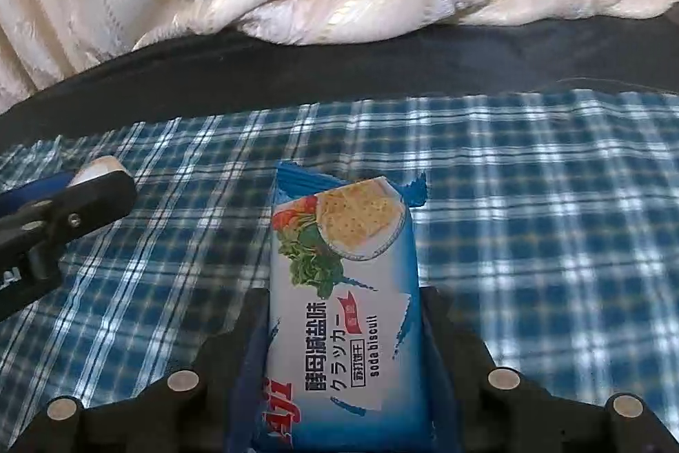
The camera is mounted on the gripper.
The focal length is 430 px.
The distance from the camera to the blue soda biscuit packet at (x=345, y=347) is 100mm.
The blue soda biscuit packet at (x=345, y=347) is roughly 39mm across.
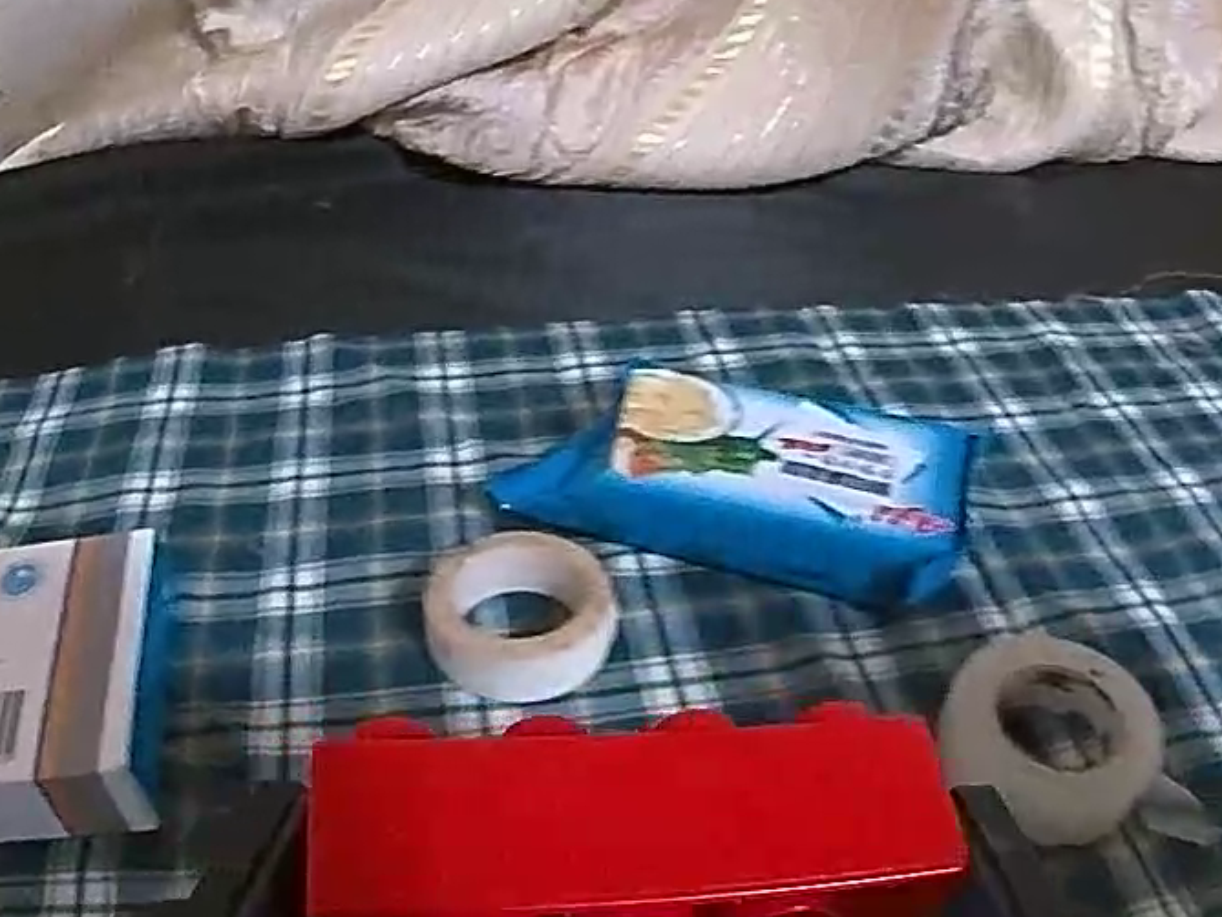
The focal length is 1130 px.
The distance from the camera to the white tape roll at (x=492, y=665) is 214mm.
